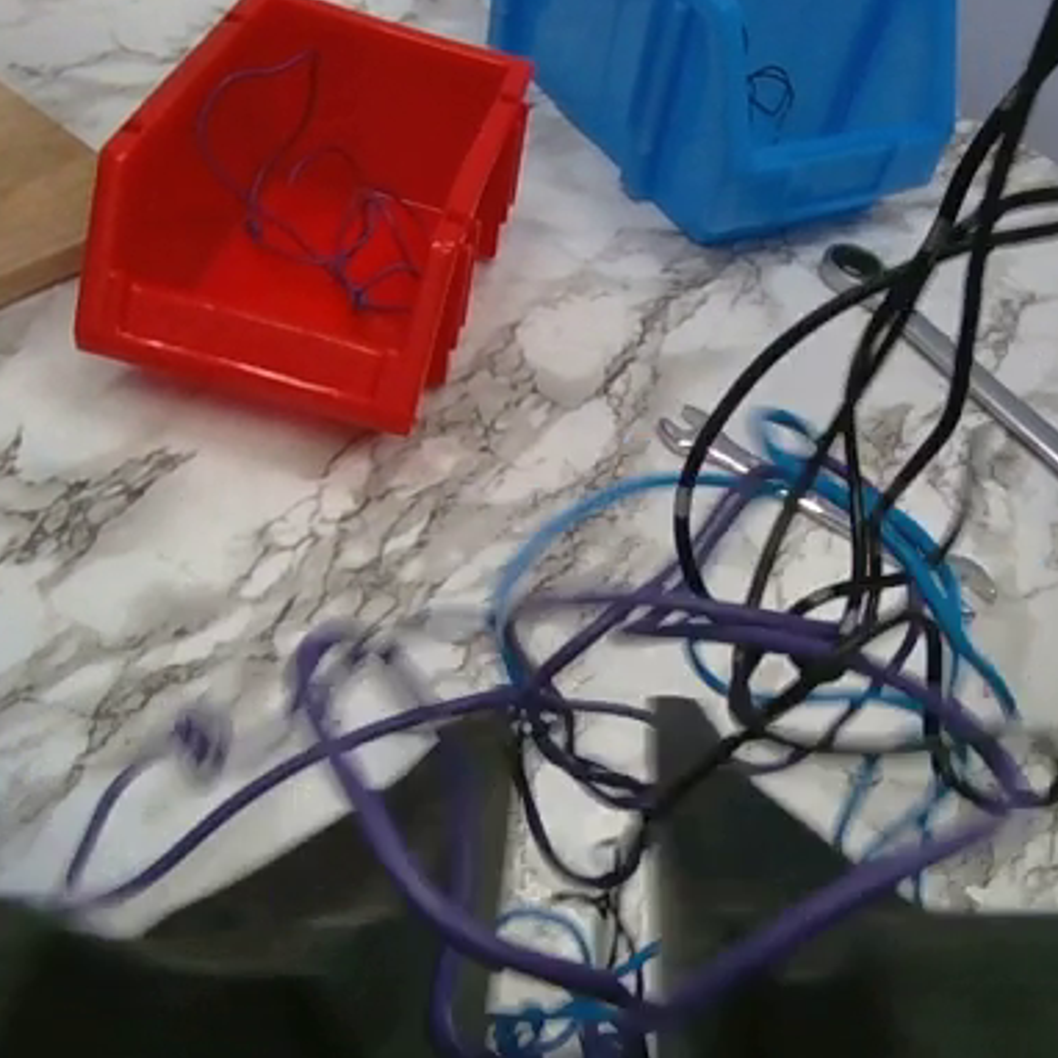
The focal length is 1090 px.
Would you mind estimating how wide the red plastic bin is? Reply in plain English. About 12.8 cm across.
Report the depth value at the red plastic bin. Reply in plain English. About 48.2 cm from the camera.
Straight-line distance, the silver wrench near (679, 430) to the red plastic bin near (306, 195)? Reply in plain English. About 20.3 cm apart.
